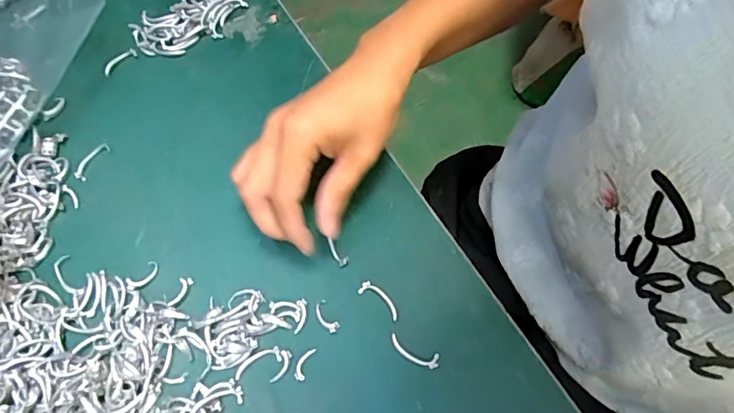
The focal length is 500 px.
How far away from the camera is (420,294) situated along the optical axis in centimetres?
31.1

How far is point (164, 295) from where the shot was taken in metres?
0.315

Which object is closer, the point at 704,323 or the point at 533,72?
the point at 704,323

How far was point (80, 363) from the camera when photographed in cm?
29.9

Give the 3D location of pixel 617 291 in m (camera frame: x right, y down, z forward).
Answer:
(0.140, 0.047, 0.279)

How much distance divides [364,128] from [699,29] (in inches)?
6.31

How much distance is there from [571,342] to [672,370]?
0.308 ft

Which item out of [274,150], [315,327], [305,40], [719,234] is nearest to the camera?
[719,234]

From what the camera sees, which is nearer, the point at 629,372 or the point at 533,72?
the point at 629,372

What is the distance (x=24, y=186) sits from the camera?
1.144ft

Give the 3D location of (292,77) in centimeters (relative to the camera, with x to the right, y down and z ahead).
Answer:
(-5.8, -10.0, 38.9)

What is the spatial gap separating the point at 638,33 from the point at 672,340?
0.147 metres

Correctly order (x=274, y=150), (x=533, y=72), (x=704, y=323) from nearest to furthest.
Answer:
(x=704, y=323) < (x=274, y=150) < (x=533, y=72)

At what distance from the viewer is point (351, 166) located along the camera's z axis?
288mm

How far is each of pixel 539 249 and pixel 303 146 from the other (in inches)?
8.50

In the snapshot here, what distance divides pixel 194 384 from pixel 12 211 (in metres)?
0.177

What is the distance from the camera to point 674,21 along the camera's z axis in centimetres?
18.8

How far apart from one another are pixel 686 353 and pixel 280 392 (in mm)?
213

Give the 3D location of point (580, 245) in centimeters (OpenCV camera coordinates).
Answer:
(13.1, 2.4, 30.7)

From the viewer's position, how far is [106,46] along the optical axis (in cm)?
39.7

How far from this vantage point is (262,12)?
41.0 cm

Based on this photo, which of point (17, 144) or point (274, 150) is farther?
point (17, 144)

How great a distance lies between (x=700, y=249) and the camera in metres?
0.207
